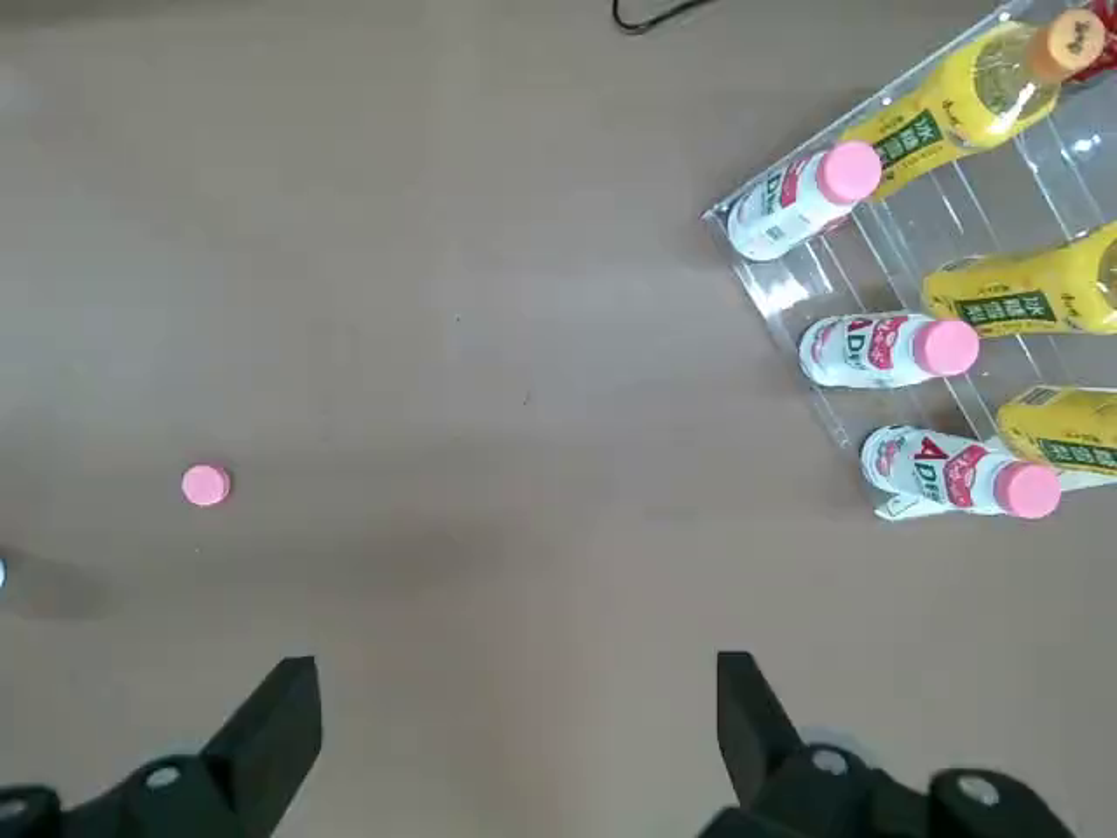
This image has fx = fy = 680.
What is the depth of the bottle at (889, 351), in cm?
52.7
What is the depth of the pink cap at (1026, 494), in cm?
47.7
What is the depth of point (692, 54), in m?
0.625
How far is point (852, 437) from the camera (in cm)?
66.4
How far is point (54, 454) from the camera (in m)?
0.633
